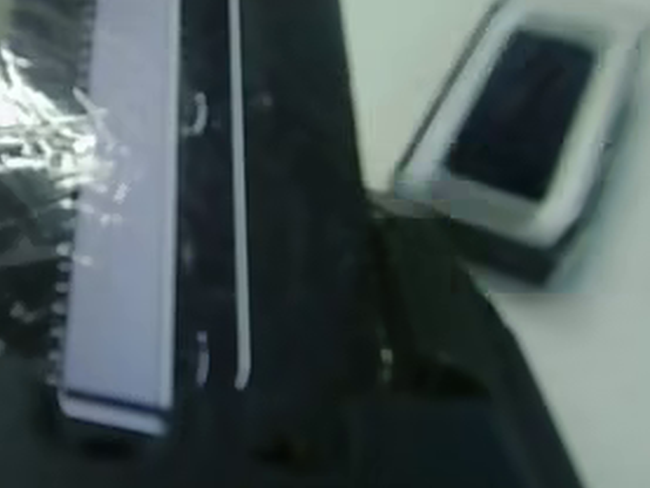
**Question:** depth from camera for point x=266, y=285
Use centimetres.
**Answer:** About 8.4 centimetres from the camera.

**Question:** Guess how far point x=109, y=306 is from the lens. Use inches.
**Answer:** Point x=109, y=306 sits about 3.1 inches away.

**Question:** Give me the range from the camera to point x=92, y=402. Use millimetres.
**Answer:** It's 73 millimetres away.

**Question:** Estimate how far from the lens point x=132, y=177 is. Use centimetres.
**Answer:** Roughly 8.7 centimetres.

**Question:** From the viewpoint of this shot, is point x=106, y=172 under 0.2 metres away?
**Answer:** Yep.

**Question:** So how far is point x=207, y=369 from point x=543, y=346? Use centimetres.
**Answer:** It comes to 14.2 centimetres.

